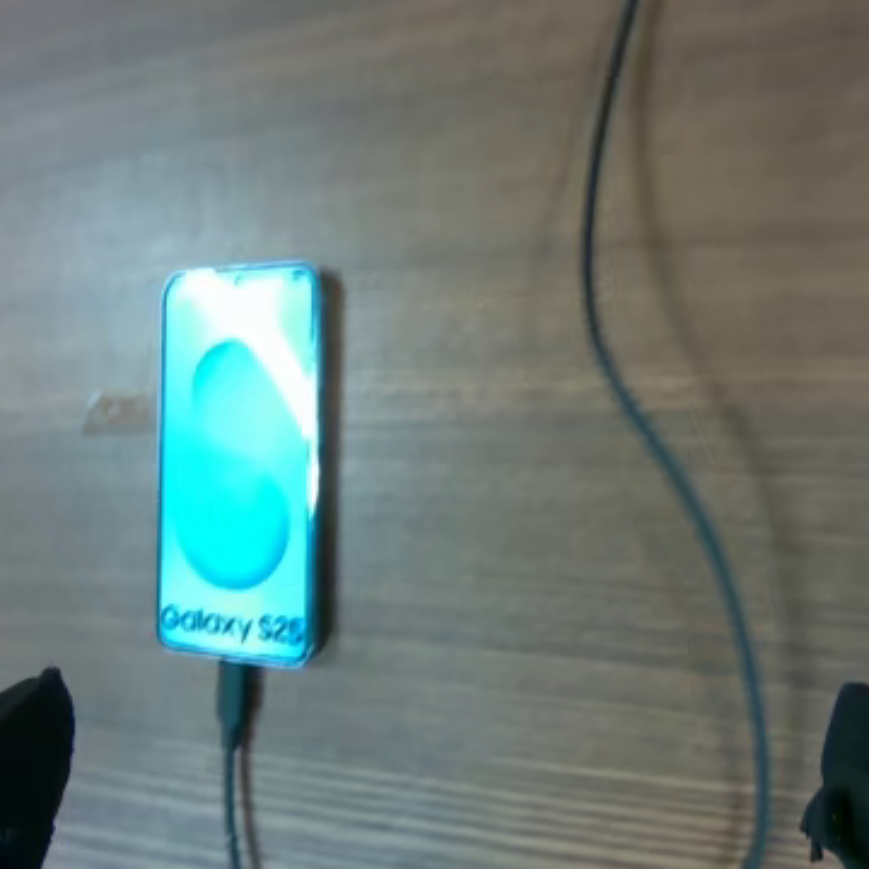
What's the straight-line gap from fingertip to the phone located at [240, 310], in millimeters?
~229 millimeters

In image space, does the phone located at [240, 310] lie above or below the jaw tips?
above

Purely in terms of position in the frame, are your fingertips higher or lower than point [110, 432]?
lower

